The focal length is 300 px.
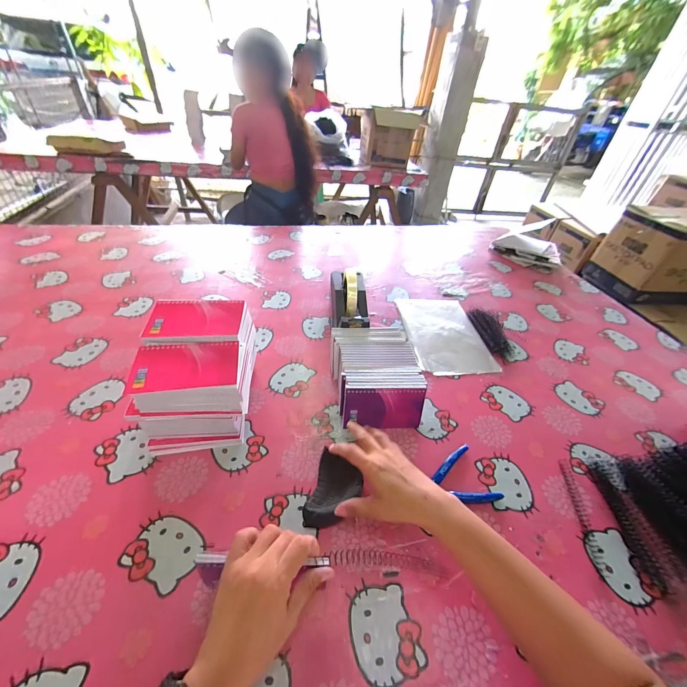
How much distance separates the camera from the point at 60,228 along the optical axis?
3.041ft

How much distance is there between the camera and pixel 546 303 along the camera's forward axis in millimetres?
849

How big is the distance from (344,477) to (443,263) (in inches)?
31.81

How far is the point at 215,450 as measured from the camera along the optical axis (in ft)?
1.496

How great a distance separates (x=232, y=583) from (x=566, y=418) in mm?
581

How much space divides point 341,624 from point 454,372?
1.439ft

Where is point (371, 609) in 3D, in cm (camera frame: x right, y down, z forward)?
(3.1, 29.7, 33.7)

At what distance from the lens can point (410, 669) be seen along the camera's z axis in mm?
306

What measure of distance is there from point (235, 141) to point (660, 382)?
5.737 feet

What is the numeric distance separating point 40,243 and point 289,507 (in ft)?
3.468

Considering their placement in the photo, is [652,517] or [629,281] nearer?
[652,517]

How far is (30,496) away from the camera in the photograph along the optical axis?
0.392 m

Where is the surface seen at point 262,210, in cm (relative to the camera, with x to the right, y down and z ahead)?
(-43.9, -72.0, 163.8)

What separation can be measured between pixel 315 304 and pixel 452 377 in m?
0.365

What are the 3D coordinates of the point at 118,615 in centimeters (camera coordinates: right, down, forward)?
(-23.7, 28.6, 31.8)

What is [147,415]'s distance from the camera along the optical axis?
1.313ft

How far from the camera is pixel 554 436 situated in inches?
20.55

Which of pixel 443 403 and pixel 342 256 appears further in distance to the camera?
pixel 342 256

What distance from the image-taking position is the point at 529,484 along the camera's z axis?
1.488ft

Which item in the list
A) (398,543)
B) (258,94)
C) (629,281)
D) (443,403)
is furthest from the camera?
(629,281)

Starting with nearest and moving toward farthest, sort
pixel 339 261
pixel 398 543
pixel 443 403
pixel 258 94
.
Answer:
pixel 398 543
pixel 443 403
pixel 339 261
pixel 258 94

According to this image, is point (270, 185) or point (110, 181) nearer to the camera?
point (270, 185)

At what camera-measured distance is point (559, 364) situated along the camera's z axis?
65.6 cm
